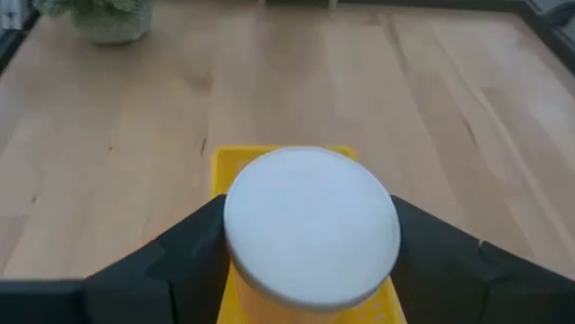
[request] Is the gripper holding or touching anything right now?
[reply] Yes, its fingers are around a container with a round white top.
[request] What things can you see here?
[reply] A white-capped container, a yellow basket, a potted plant, a wooden table and black gripper fingers.
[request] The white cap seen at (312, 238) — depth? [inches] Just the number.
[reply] 3.1
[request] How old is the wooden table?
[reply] I can't tell its age from the photo.
